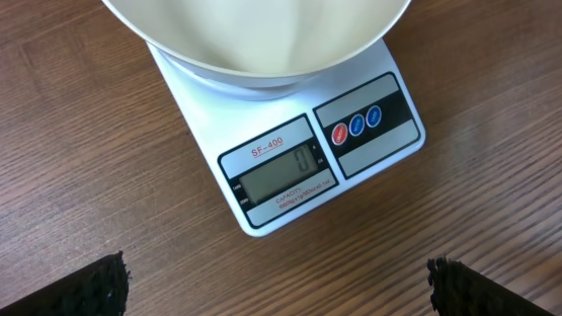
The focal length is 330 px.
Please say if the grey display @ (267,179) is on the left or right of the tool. left
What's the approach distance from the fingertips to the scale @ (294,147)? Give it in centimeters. 13.5 centimeters
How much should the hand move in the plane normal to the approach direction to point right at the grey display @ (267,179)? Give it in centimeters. 1.3 centimeters to the left, 3.8 centimeters down
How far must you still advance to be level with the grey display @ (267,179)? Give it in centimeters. 12.2 centimeters
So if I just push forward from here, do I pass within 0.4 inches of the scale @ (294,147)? no
